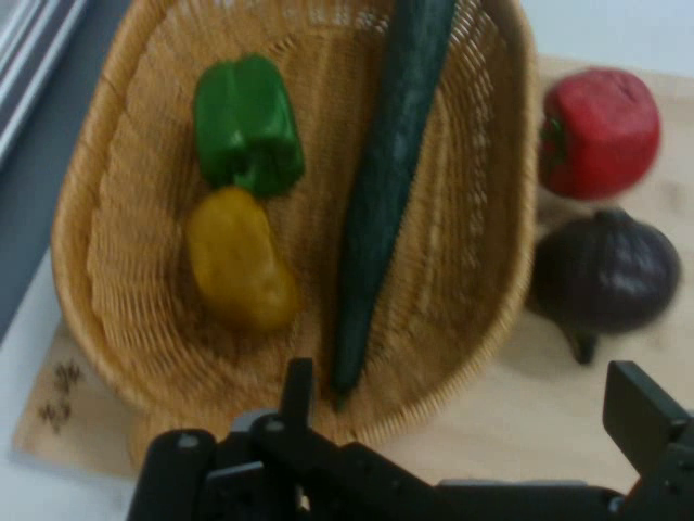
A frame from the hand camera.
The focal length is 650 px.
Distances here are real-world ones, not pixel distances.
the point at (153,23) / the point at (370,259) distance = 22.6 cm
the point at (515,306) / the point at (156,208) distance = 24.1 cm
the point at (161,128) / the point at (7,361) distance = 18.1 cm
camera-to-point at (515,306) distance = 33.4 cm
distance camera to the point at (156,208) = 43.5 cm
